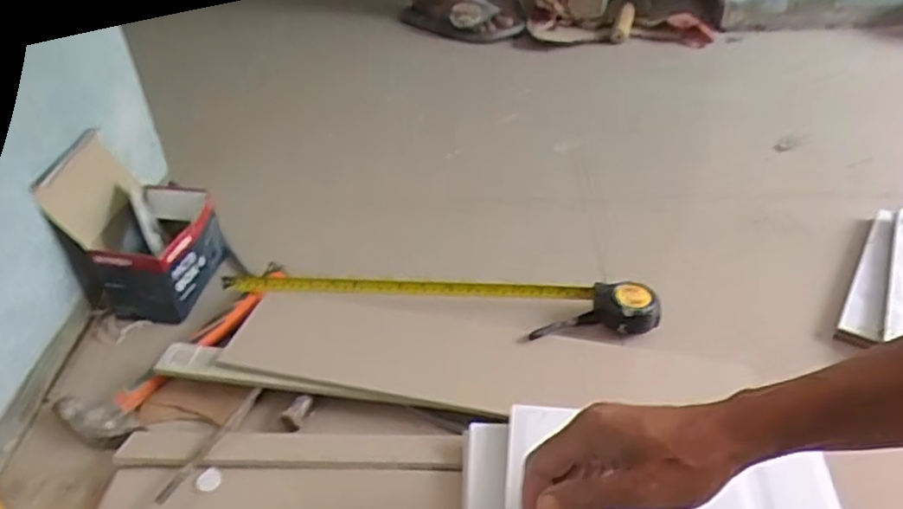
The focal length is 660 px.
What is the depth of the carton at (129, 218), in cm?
77.1
